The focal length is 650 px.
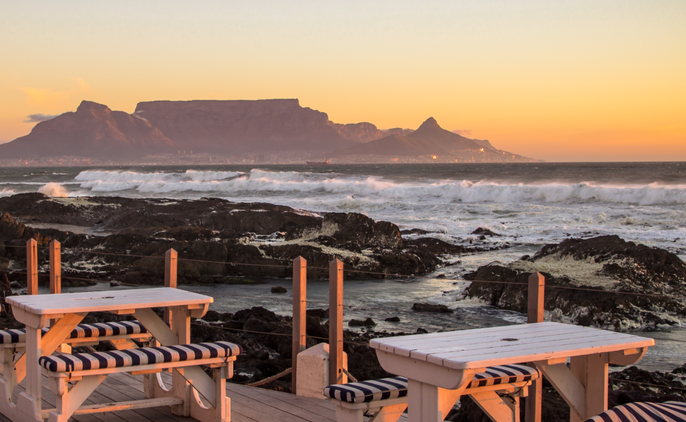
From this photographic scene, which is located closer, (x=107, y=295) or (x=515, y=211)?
(x=107, y=295)

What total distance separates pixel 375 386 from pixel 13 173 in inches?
3373

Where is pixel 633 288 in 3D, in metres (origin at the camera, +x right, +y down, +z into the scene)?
(4.18, 1.12, 9.42)

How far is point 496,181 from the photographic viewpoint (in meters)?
49.7

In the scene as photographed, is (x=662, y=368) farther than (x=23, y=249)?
No

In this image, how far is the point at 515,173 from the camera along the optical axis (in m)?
64.9

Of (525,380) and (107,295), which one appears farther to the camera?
(107,295)

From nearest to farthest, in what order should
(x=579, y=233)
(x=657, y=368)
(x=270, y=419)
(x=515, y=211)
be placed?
1. (x=270, y=419)
2. (x=657, y=368)
3. (x=579, y=233)
4. (x=515, y=211)

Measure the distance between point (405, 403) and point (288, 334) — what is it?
134 inches

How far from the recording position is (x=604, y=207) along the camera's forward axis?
93.1ft

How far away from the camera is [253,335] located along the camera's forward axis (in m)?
6.79

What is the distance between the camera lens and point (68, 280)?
10.4 metres

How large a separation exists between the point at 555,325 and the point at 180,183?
1869 inches

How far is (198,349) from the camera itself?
3324 millimetres

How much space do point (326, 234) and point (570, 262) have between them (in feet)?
19.9

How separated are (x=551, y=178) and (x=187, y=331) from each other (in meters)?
55.0

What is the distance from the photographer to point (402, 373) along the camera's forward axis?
2469 millimetres

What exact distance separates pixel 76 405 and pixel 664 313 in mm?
7421

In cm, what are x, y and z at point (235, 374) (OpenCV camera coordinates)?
(-92, 140, 559)

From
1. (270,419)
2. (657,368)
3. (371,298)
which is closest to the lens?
(270,419)

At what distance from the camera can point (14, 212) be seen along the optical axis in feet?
71.3

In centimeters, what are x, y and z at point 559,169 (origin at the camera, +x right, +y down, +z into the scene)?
(2398, -459, 7251)

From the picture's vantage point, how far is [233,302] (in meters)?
9.61
